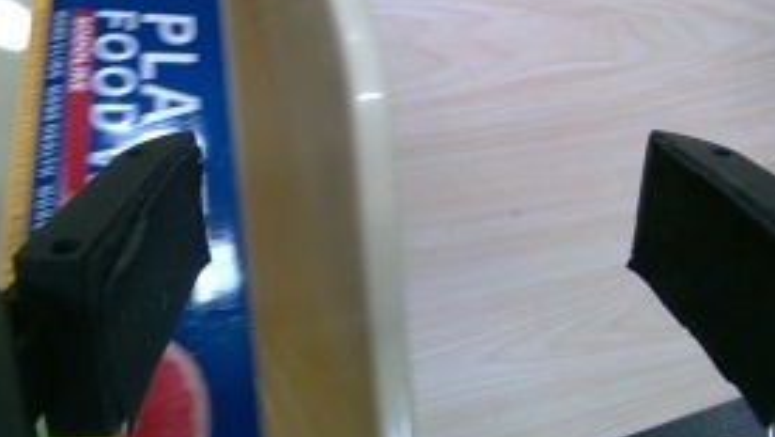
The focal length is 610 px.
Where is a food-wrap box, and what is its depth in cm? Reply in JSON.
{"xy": [142, 32], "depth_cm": 16.9}
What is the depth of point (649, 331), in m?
0.379
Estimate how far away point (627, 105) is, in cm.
36.3
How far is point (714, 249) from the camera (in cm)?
8.3
